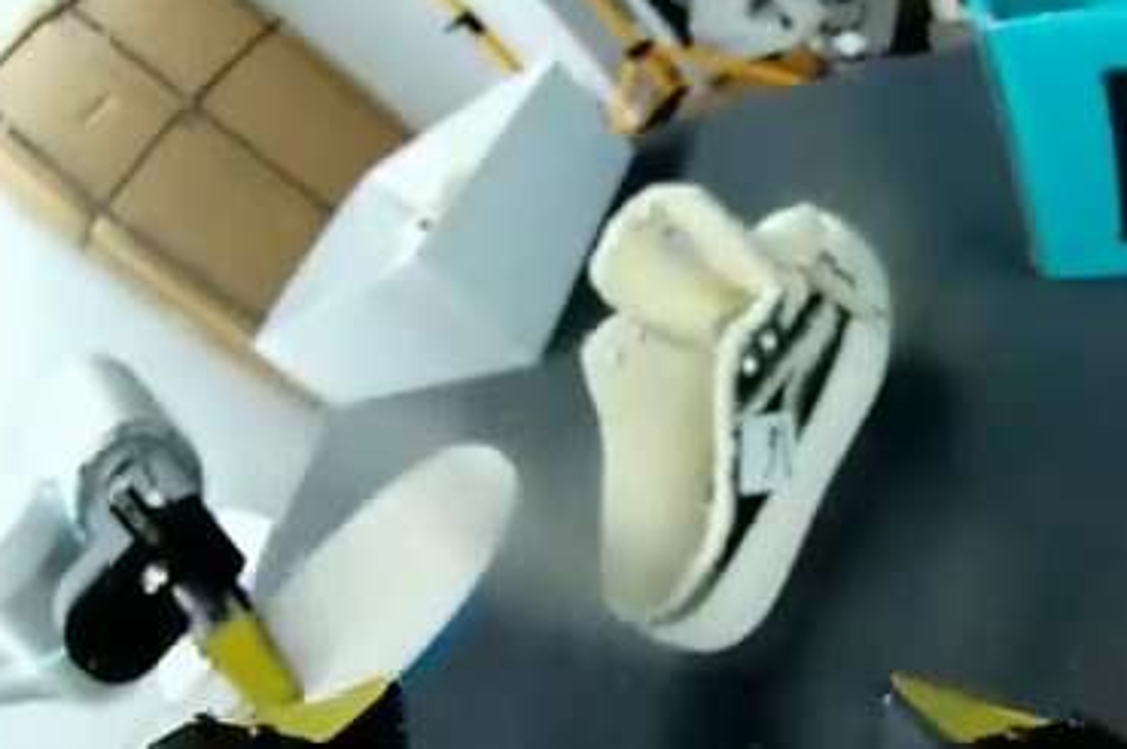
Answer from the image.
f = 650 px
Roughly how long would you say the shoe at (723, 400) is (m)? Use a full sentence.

From one end to the other, the shoe at (723, 400) is roughly 0.199 metres.

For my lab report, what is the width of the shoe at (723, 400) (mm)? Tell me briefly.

For the shoe at (723, 400), the width is 133 millimetres.

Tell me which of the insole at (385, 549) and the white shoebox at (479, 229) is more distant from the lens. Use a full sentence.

Measured from the camera, the farther of the insole at (385, 549) and the white shoebox at (479, 229) is the white shoebox.

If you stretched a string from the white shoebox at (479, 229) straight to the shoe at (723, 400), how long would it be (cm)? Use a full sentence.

The 3D distance between the white shoebox at (479, 229) and the shoe at (723, 400) comes to 31.4 centimetres.

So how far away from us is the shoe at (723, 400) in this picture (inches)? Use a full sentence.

The shoe at (723, 400) has a depth from the camera of 10.4 inches.

